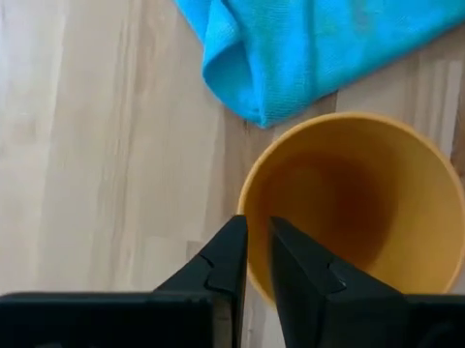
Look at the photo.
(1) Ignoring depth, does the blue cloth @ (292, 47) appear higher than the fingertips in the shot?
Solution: yes
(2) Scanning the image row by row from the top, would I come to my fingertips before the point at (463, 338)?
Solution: yes
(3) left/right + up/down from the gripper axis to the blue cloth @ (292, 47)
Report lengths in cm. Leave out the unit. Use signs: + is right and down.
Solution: [+3.1, -6.6]
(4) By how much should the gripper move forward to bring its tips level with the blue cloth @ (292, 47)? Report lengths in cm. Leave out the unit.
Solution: 14.0
